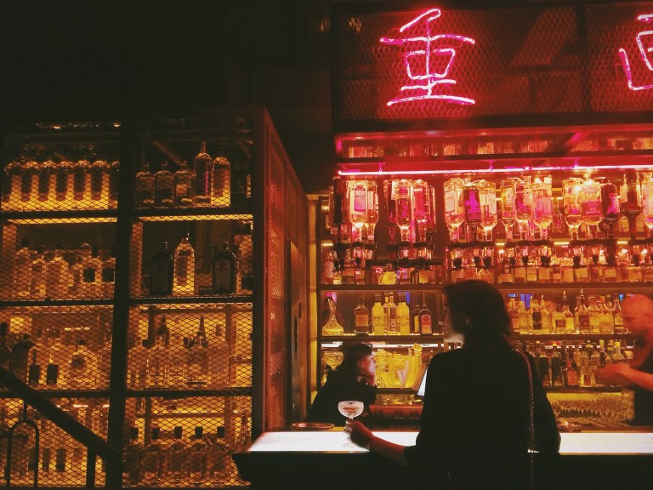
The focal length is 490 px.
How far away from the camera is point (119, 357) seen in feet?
8.95

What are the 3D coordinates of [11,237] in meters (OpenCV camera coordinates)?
(-2.01, -0.05, 3.13)

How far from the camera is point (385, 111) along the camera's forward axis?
2.84 m

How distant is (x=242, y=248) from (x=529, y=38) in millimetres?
2360

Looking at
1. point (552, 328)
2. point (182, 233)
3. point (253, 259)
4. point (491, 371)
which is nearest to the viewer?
point (491, 371)

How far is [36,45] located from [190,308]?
1.89 metres

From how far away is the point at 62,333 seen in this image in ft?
10.0

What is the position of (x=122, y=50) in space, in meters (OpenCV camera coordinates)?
(-1.22, -1.16, 2.93)

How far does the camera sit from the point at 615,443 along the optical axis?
227cm

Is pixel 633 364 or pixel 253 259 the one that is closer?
pixel 253 259

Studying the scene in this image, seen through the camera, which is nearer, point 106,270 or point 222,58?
point 106,270

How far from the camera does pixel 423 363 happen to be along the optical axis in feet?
14.9

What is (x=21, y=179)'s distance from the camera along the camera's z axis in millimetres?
3076

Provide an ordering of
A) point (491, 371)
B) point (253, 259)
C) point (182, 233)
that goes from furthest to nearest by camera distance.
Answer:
1. point (182, 233)
2. point (253, 259)
3. point (491, 371)

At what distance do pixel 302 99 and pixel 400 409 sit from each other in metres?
2.81

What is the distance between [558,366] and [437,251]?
4.95ft

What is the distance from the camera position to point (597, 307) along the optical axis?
15.3ft

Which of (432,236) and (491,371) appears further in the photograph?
(432,236)

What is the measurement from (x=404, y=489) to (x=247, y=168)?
192 cm

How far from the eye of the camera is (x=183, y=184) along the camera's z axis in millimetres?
3016

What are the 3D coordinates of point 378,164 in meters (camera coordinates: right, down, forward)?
(0.32, -0.49, 2.98)

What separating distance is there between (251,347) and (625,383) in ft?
8.51

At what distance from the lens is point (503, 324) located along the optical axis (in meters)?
1.87
